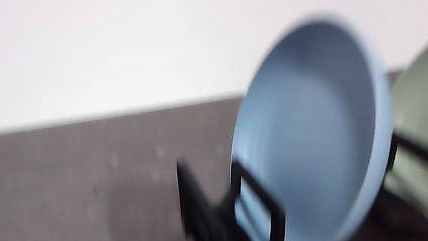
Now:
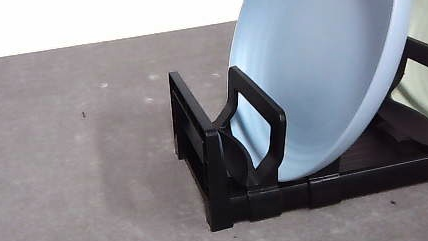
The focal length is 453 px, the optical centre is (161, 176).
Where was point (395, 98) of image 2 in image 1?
[388, 186]
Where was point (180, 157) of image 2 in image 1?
[187, 237]
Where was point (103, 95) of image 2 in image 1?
[114, 170]
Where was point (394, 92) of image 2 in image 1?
[387, 180]
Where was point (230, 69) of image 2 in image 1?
[233, 161]
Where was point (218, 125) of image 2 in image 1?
[223, 208]
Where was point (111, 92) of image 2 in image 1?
[121, 166]
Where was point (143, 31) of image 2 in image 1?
[151, 104]
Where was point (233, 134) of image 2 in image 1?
[237, 216]
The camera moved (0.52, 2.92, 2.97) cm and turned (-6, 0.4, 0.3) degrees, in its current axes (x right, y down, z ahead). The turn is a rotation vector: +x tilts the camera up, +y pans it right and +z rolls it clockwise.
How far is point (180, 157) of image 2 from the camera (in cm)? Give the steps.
In image 1: (187, 237)
Lens distortion: small
Corrected for the turn = (187, 237) rotated by (6, -0.4, -0.3) degrees = (184, 189)
Parallax in y = 189 - 157 = 32 px
Pixels from centre = 189 - 176 = 13 px
Depth = (focal length * move down - pixels from centre * move ahead) / parallax = (453 * 2.92 - 13 * 2.97) / 32 = (1322.76 - 38.61) / 32 = 1284.15 / 32 = 40.1 cm
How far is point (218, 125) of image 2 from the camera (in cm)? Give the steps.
In image 1: (223, 208)
Lens distortion: small
Corrected for the turn = (223, 208) rotated by (6, -0.4, -0.3) degrees = (220, 160)
Parallax in y = 160 - 125 = 35 px
Pixels from centre = 160 - 176 = -16 px
Depth = (focal length * move down - pixels from centre * move ahead) / parallax = (453 * 2.92 - (-16) * 2.97) / 35 = (1322.76 - (-47.52)) / 35 = 1370.28 / 35 = 39.2 cm
